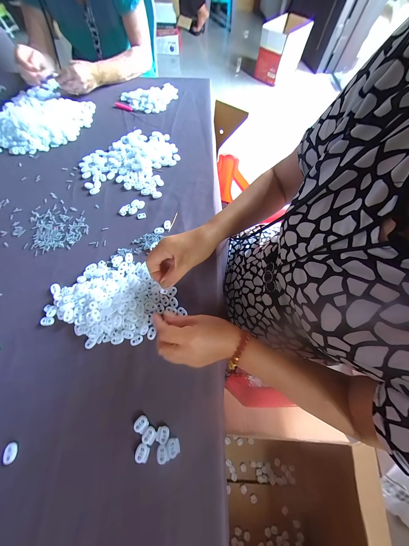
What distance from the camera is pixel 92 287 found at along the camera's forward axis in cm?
35.1

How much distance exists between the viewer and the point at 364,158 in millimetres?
174

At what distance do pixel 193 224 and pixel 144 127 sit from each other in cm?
39.1

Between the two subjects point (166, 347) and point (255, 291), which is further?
point (255, 291)

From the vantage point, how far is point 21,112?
51.7cm

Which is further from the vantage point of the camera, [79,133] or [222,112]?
[222,112]

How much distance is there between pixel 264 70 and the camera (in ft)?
5.434

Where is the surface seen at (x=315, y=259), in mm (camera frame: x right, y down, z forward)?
(136, -16, 222)

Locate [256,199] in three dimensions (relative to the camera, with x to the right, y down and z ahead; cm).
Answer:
(9.5, -13.6, 33.4)

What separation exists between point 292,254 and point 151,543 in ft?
1.459

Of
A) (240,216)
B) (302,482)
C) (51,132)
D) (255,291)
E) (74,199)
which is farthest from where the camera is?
(302,482)

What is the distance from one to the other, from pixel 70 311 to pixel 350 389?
46.9 centimetres

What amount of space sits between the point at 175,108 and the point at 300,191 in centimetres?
61.1

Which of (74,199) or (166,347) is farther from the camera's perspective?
(74,199)

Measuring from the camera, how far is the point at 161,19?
1.547m

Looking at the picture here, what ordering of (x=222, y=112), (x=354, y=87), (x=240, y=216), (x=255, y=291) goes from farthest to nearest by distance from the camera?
1. (x=222, y=112)
2. (x=255, y=291)
3. (x=240, y=216)
4. (x=354, y=87)

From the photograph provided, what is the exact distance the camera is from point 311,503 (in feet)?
2.085

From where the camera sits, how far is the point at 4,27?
4.721 feet

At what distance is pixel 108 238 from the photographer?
0.413 meters

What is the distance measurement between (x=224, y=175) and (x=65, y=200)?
2.666 ft

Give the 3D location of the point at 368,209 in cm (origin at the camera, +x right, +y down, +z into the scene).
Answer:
(15.2, -5.9, 16.8)

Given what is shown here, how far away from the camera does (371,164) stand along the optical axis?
0.172m

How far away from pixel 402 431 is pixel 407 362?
0.073 meters
